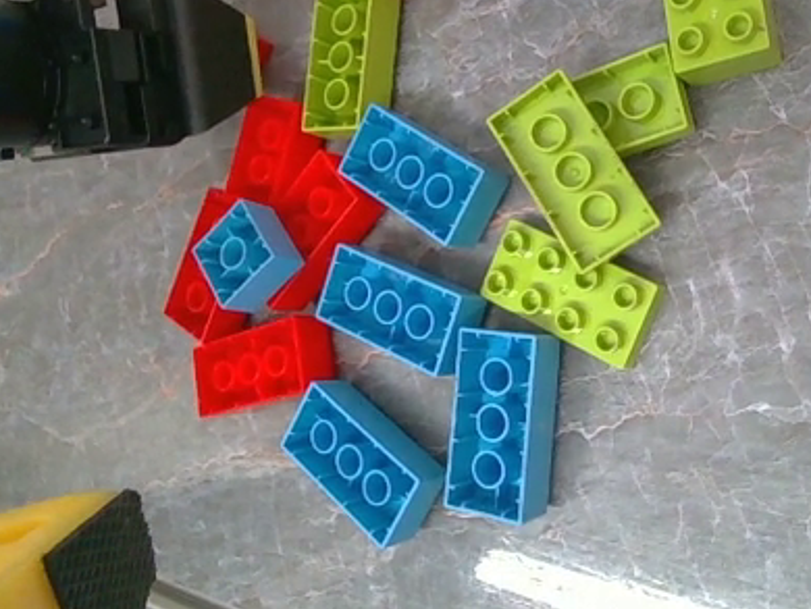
Is the small lime green brick located at (354, 23) within reach for the gripper fingertips if they can only go 600 mm in a straight line?
yep
What's the horizontal direction, as seen in this image, that the light blue brick located at (396, 163) should be moved to line up with the gripper?
right
Toward which side of the image, left or right, must the longer lime green brick located at (585, 190) move to be horizontally centred?
left
Would the gripper's fingertips pass the light blue brick located at (396, 163) on a forward move of 100 mm?
nope
To put the longer lime green brick located at (585, 190) at the small lime green brick located at (354, 23), which way in the frame must it move? Answer with up or down.
up
Tell me whether the light blue brick located at (396, 163) needs to go down or up in the image to reach the small lime green brick located at (354, 23).
up
